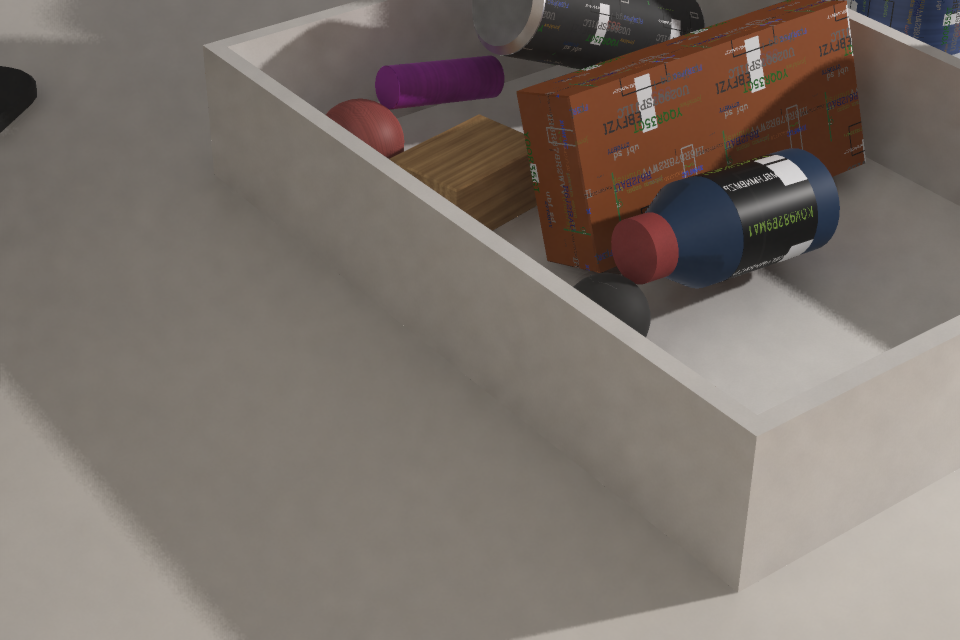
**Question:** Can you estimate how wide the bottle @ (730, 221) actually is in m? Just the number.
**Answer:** 0.049

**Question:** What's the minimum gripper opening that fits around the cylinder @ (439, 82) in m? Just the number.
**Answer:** 0.022

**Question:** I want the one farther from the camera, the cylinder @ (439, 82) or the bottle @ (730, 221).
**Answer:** cylinder

